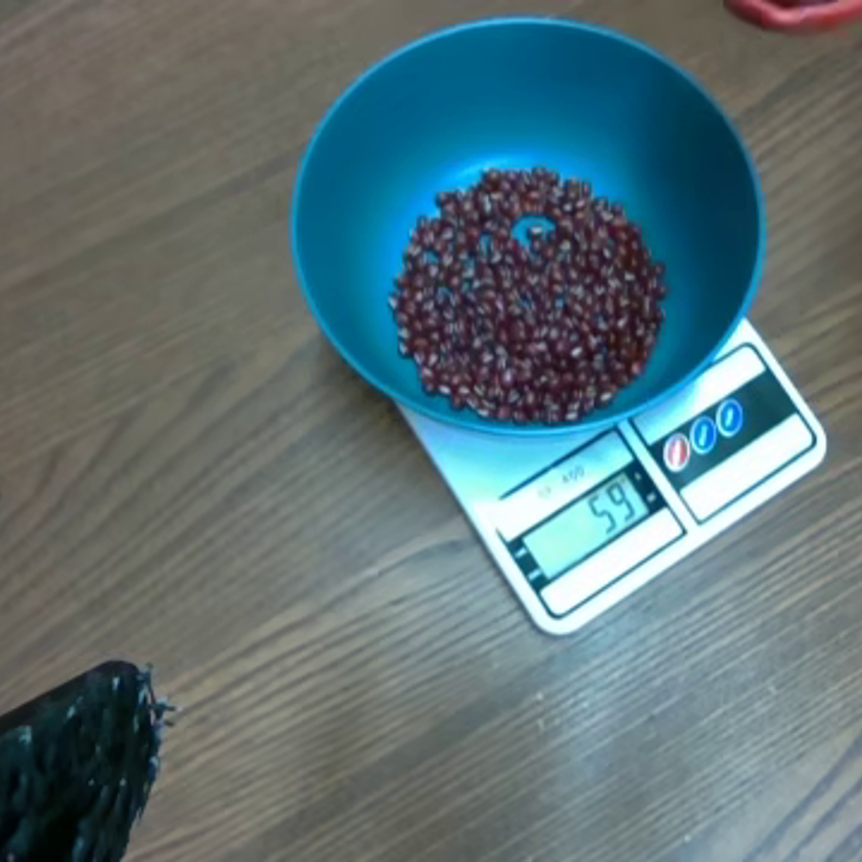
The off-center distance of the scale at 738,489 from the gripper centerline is 88 mm to the right.
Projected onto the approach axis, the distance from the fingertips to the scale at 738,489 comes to 221 mm.
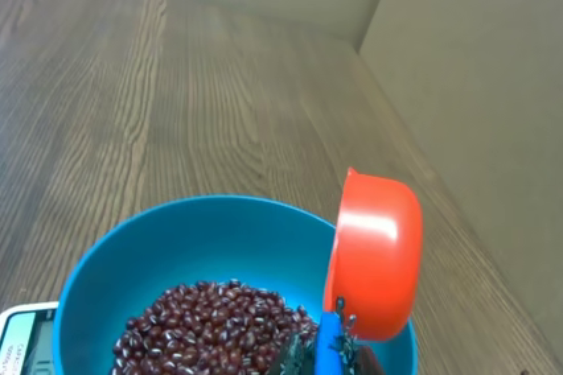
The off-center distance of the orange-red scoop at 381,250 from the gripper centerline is 13 mm to the right.
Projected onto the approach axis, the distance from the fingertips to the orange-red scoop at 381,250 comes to 51 mm.
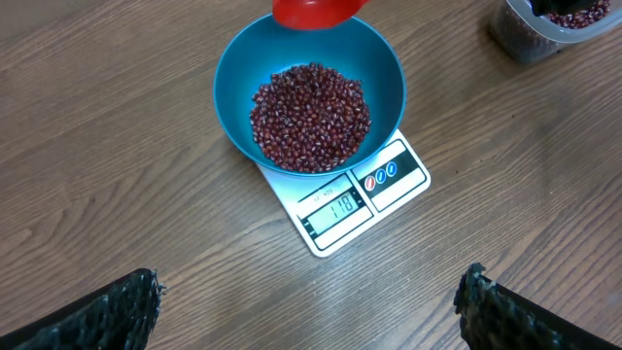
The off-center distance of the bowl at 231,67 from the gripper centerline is 75 mm to the left.
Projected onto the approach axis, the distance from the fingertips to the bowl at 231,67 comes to 238 mm.
